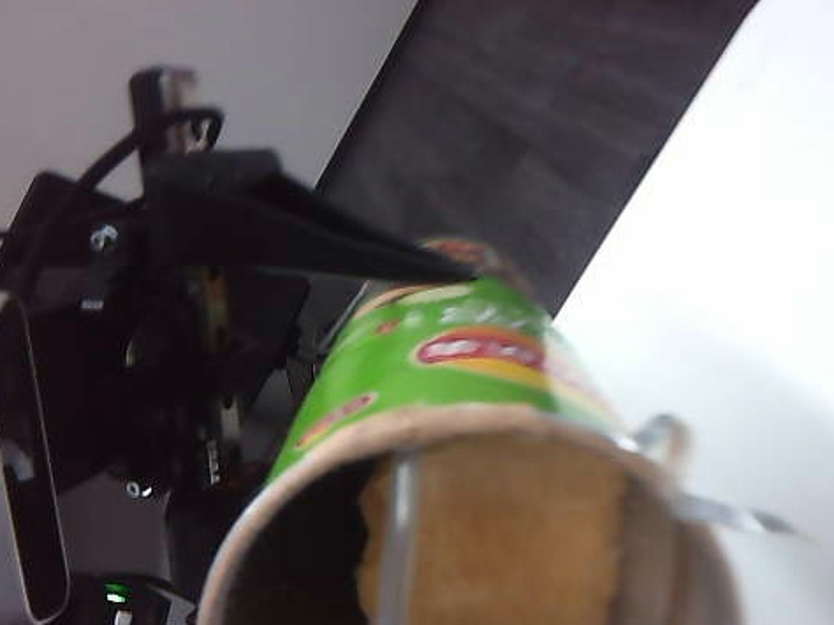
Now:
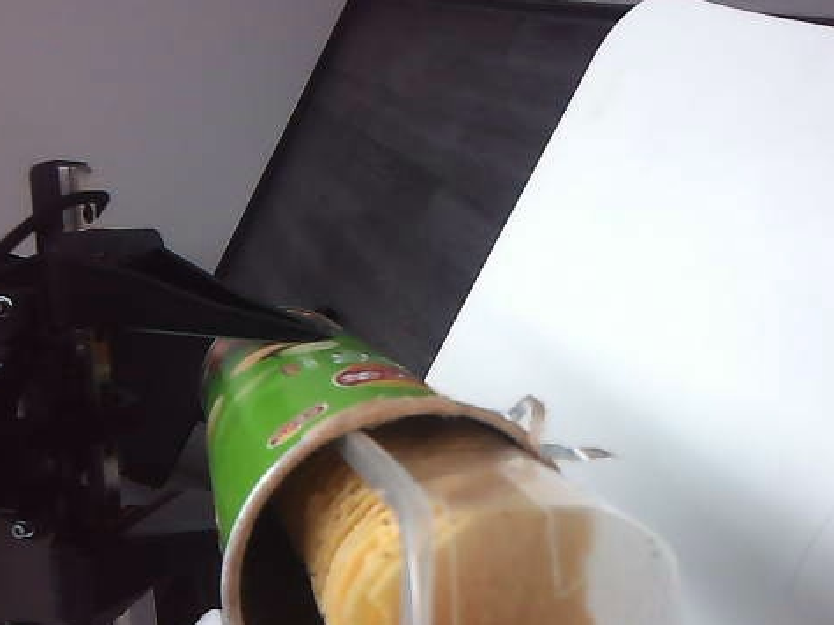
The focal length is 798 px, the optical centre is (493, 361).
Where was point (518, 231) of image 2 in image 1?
[642, 211]
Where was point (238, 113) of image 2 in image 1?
[328, 66]
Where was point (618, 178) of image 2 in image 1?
[766, 160]
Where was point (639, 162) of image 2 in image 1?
[793, 144]
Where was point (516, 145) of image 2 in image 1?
[611, 112]
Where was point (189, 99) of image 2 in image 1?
[281, 49]
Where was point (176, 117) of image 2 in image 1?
[268, 66]
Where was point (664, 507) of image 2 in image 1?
[808, 534]
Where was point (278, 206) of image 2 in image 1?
[361, 162]
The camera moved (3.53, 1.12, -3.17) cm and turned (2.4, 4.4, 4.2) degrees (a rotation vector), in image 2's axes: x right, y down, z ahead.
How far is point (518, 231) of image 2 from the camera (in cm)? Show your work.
Match in image 1: (642, 211)
Lens distortion: small
With the camera's turn undone = (642, 211) rotated by (-2.4, -4.4, -4.2) degrees = (569, 239)
Disparity in x = 569 - 518 = 51 px
Pixels from centre = 569 - 493 = 76 px
Depth = (focal length * move right - pixels from centre * move ahead) / disparity = (798 * 3.53 - 76 * (-3.17)) / 51 = (2816.94 - (-240.92)) / 51 = 3057.86 / 51 = 60.0 cm
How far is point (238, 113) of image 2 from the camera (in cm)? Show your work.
Match in image 1: (328, 66)
Lens distortion: small
With the camera's turn undone = (328, 66) rotated by (-2.4, -4.4, -4.2) degrees = (246, 113)
Disparity in x = 246 - 238 = 8 px, too small to triangulate
Depth ~ 304.8 cm
